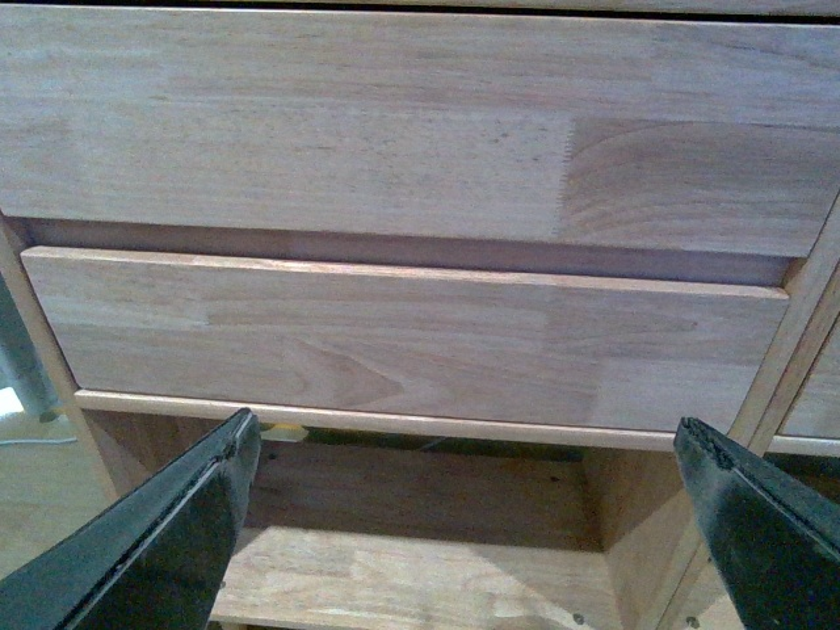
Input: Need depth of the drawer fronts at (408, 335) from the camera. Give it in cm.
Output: about 39.0 centimeters
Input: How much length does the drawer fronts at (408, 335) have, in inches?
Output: about 21.4 inches
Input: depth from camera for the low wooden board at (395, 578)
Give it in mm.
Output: about 684 millimeters
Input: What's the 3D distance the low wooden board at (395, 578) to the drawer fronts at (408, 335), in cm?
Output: about 43.9 centimeters
